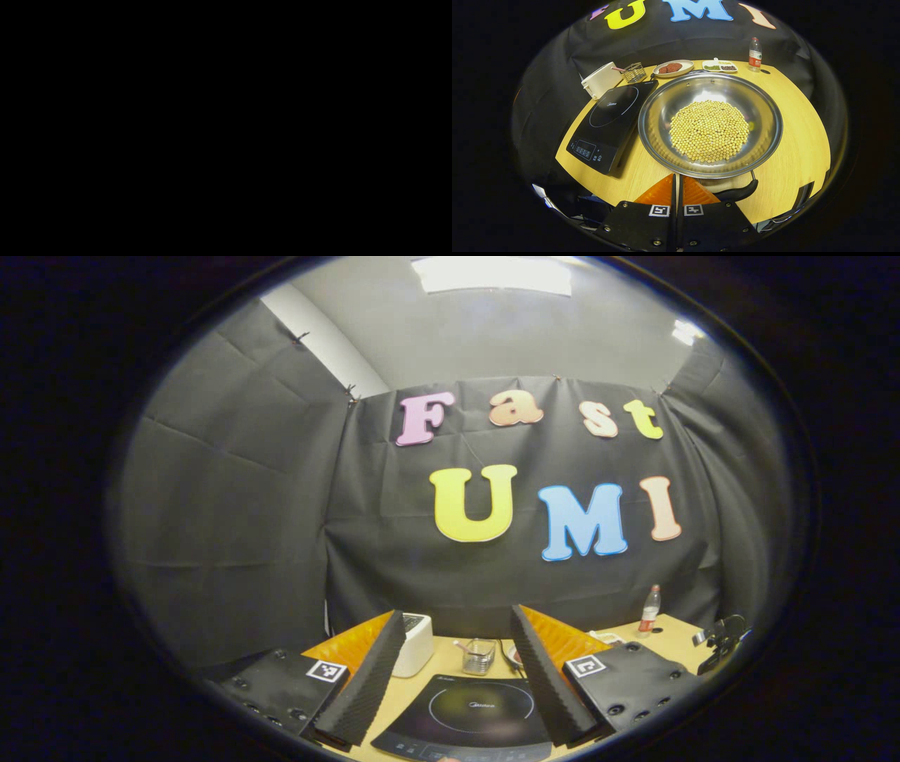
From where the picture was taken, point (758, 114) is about 192 mm away.
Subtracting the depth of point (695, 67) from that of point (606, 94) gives -94 mm.
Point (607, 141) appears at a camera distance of 226 mm.
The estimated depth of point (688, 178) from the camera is 129 mm.
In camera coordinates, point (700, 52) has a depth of 500 mm.
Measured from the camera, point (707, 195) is 86 mm away.
